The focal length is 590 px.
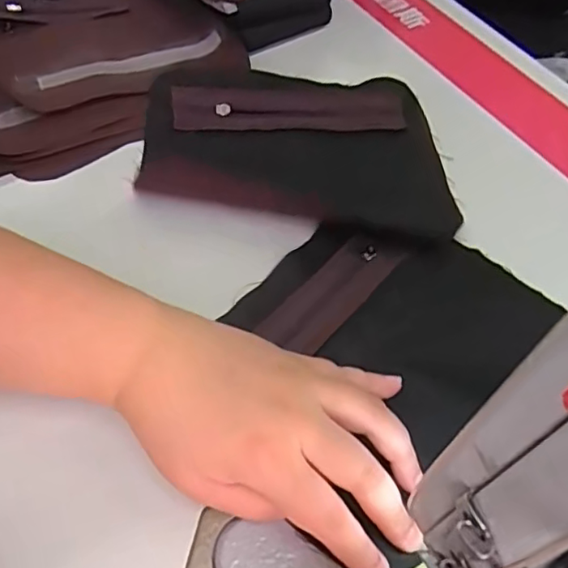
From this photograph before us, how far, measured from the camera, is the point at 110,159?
0.407 meters

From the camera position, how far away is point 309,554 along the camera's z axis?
272 mm

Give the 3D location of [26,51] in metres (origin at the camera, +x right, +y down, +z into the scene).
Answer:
(-0.201, -0.182, 0.449)

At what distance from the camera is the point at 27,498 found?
27.7 cm

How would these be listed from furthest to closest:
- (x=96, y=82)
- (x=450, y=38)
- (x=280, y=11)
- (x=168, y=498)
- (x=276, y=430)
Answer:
(x=450, y=38), (x=280, y=11), (x=96, y=82), (x=168, y=498), (x=276, y=430)

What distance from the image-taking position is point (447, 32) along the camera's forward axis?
548 mm

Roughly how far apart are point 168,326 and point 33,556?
12.4 centimetres

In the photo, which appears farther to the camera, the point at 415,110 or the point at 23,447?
the point at 415,110

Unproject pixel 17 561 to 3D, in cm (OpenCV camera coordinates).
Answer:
(-12.4, 12.9, 26.1)

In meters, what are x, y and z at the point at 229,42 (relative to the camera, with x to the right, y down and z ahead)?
(-0.044, -0.190, 0.468)

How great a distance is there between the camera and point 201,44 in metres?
0.470

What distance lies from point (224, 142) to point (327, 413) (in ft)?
0.785

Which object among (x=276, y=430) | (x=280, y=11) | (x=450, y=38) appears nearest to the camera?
(x=276, y=430)

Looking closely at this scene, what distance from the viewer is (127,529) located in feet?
0.892

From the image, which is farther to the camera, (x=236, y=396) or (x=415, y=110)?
(x=415, y=110)

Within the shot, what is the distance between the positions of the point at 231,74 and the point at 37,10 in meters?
0.176

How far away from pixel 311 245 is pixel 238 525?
175 mm

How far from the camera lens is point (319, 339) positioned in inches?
13.04

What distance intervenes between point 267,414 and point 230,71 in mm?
296

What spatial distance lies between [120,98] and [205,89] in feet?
0.206

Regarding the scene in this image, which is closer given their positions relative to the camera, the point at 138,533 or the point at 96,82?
the point at 138,533

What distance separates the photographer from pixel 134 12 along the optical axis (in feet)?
1.637

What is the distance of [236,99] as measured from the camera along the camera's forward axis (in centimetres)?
43.8
